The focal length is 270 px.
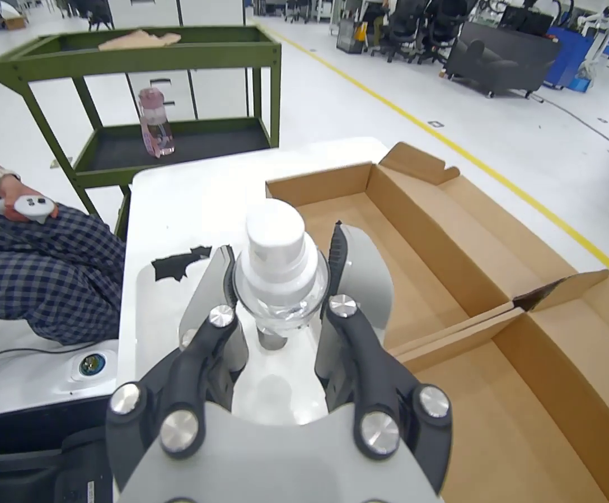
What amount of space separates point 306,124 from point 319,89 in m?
0.792

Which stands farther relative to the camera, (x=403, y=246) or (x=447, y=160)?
(x=447, y=160)

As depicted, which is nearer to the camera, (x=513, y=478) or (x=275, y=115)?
(x=513, y=478)

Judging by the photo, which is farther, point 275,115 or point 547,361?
point 275,115

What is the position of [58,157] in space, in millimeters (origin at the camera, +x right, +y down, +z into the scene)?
(-687, -261, 678)

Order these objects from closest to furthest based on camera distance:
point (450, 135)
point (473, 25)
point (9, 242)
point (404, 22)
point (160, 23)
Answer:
point (9, 242)
point (160, 23)
point (450, 135)
point (473, 25)
point (404, 22)

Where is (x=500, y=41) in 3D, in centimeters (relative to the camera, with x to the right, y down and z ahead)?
(194.6, -207.6, 248.2)

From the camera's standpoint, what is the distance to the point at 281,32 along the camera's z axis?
14.154 ft

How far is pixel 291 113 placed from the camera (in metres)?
2.173

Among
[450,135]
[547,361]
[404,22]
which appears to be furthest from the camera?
[404,22]

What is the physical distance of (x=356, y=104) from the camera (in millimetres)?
2366

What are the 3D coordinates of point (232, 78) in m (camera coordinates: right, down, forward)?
(-0.485, -1.155, 1.714)

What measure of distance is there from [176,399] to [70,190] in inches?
73.73

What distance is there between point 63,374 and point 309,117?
219.1cm

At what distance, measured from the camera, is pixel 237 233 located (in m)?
0.451

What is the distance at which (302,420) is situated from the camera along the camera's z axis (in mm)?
280

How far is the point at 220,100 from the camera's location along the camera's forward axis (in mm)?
1783

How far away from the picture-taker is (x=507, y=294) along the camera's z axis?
0.316 meters

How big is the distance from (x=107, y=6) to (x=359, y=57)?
3182mm

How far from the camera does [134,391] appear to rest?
0.066m

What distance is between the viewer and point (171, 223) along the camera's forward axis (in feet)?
1.504

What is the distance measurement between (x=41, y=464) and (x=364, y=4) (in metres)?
4.995

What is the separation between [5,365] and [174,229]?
1.598 feet
